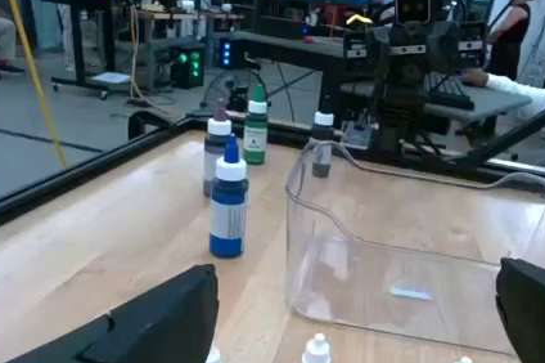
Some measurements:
The blue-capped bottle at pixel column 230, row 186 is the target; the vertical direction the small bottle at pixel column 316, row 361 needs to travel in the image is up.
Carrying the small bottle at pixel column 316, row 361 to the blue-capped bottle at pixel column 230, row 186 means a horizontal move to the left in the frame.
